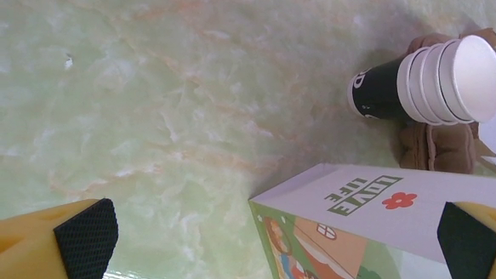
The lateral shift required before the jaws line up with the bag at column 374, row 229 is 6.7 centimeters to the right.
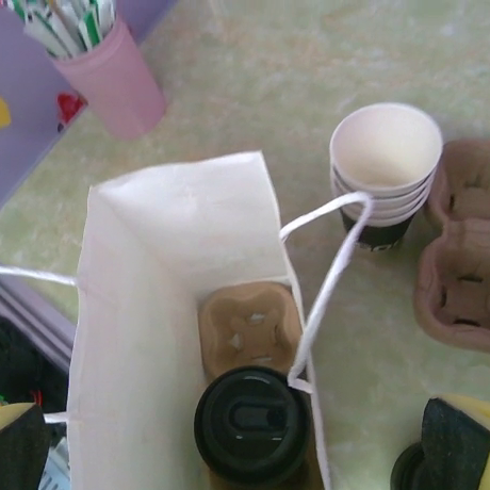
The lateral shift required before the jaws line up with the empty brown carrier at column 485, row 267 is 24.8 centimeters to the right.
